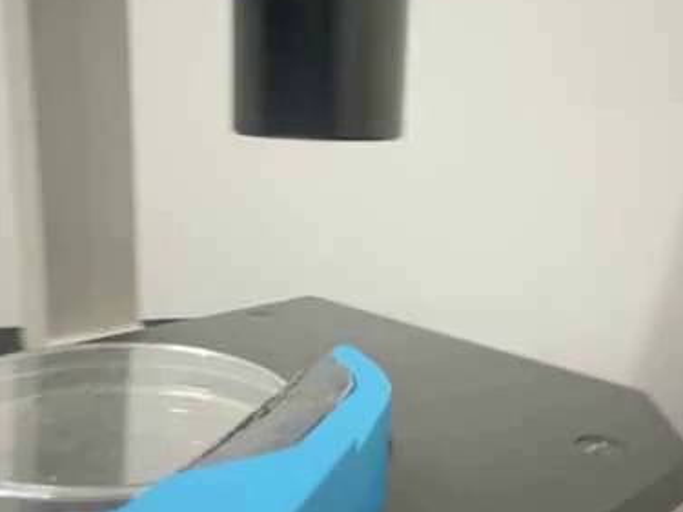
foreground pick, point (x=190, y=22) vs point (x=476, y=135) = Point (x=476, y=135).
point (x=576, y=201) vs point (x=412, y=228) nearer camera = Point (x=576, y=201).
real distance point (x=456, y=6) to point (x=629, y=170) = 14 cm.
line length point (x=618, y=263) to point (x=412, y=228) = 14 cm.
